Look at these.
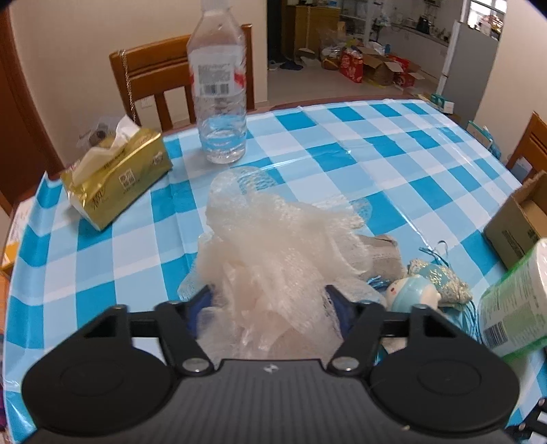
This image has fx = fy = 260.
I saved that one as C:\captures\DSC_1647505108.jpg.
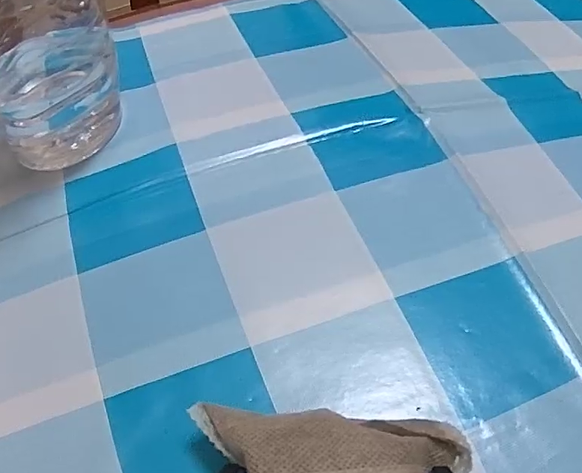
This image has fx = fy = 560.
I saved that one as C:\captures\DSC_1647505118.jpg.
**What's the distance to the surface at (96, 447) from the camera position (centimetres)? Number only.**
17.1

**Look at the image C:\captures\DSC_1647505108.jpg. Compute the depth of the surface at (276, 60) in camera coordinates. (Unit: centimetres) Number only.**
292.0

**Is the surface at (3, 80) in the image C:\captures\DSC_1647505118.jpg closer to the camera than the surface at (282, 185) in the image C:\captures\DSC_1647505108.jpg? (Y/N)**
Y

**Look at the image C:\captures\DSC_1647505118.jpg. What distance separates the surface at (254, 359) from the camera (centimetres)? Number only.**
19.1

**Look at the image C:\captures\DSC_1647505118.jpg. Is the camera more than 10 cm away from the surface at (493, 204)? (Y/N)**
Y

